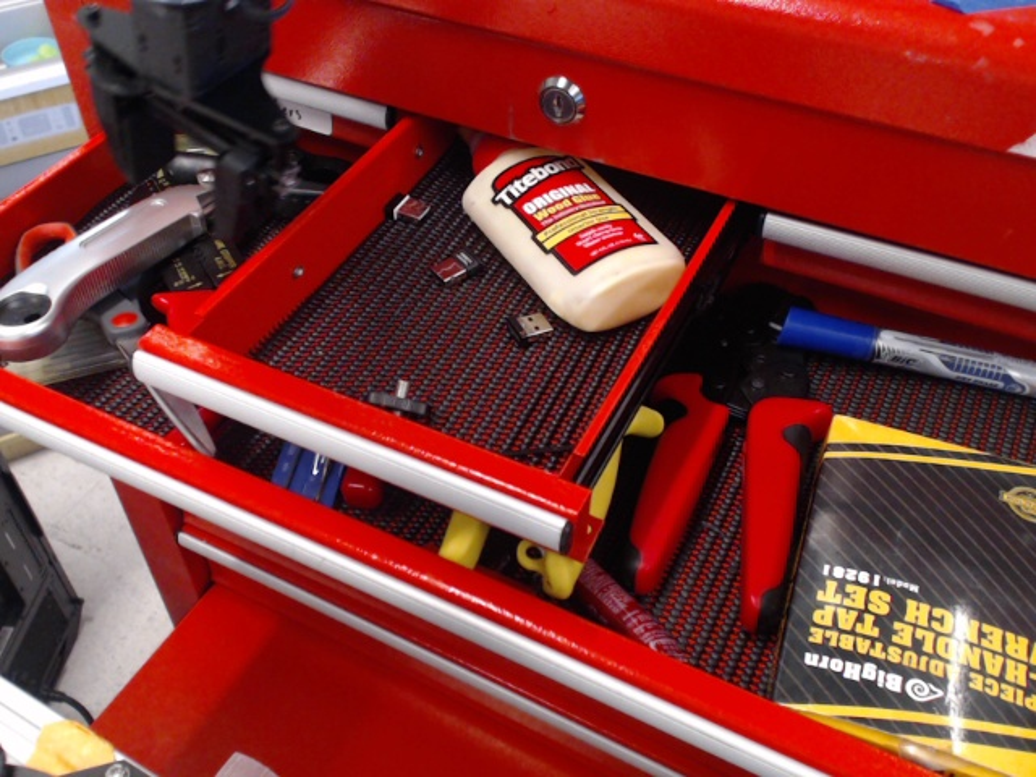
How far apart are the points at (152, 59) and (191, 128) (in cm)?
3.2
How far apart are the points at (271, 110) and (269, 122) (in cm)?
0.6
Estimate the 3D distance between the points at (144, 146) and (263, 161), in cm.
7.4
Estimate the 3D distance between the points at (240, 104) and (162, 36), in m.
0.035
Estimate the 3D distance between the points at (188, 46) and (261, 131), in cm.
3.7
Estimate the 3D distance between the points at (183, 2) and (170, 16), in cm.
1.3
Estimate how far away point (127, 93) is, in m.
0.387
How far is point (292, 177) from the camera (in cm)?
37.9
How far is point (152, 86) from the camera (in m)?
0.362
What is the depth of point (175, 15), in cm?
33.3
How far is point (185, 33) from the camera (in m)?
0.338
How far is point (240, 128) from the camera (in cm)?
36.0
